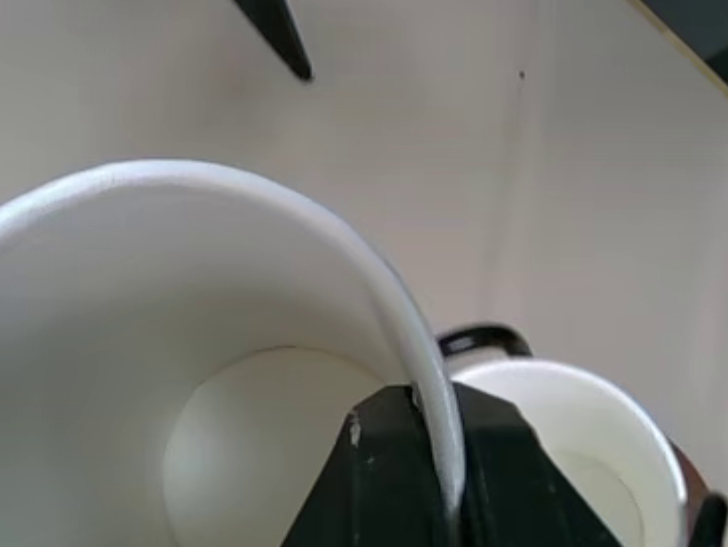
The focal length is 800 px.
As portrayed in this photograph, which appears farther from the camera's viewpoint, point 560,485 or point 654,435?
point 654,435

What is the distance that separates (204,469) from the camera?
140 mm

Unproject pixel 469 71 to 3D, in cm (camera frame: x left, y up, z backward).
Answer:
(-4.6, 8.9, -36.1)

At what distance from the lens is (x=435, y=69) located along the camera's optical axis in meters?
0.367

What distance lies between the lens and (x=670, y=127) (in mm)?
324

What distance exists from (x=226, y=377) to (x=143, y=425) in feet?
0.056

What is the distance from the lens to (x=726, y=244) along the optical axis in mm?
300

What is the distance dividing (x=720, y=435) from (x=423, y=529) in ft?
0.805

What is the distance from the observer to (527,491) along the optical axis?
6.7 centimetres

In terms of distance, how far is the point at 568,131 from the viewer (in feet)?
1.106

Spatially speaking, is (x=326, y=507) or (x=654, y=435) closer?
(x=326, y=507)

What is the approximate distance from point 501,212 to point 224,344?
0.216m

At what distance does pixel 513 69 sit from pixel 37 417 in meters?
0.293

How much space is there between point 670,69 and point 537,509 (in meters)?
0.307

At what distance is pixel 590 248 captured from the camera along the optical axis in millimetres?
316

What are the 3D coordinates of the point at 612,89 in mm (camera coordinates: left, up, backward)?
(-102, 75, -338)

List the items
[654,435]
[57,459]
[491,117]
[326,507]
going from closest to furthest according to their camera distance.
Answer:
[326,507], [57,459], [654,435], [491,117]

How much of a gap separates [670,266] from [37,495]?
10.10 inches

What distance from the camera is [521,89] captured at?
351 millimetres

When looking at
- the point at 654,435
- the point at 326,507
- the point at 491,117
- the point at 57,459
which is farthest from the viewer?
the point at 491,117

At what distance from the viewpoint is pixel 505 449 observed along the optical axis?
7.1 centimetres

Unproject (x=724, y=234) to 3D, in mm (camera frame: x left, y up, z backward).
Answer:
(-135, 14, -302)
